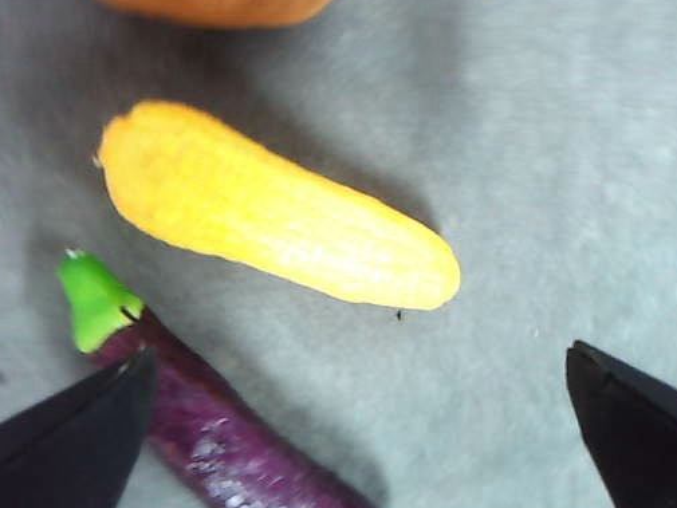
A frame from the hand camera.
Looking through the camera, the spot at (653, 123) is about 11 inches away.
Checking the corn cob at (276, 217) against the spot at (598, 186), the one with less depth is the corn cob at (276, 217).
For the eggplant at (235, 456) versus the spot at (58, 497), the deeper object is the eggplant at (235, 456).
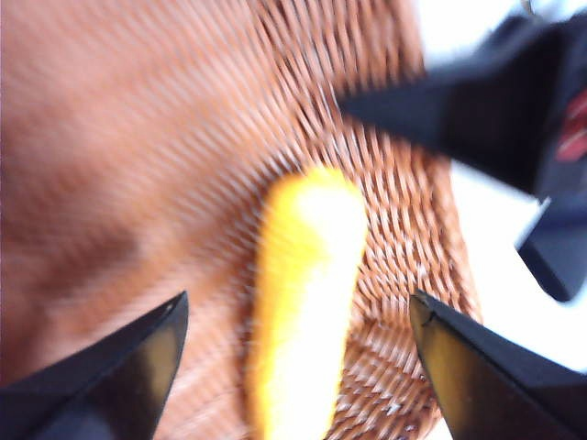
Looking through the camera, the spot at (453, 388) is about 5 inches away.
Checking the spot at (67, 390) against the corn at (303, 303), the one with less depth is the spot at (67, 390).
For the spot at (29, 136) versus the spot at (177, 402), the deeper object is the spot at (177, 402).
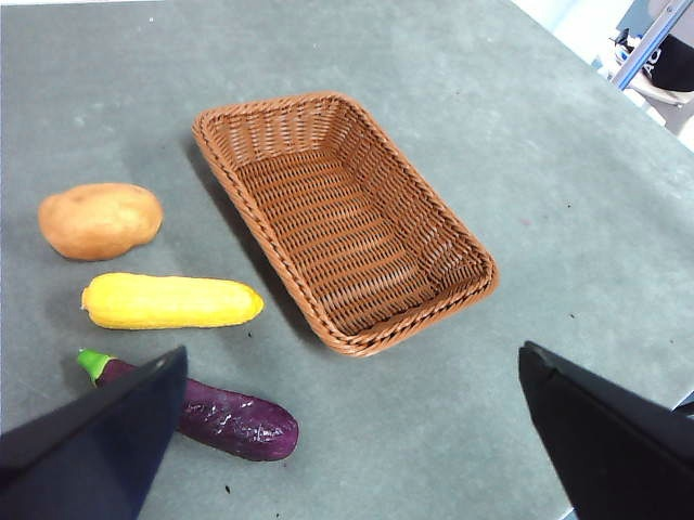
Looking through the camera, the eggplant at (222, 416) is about 13 inches away.
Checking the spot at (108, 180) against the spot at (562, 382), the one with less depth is the spot at (562, 382).
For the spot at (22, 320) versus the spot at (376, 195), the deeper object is the spot at (376, 195).
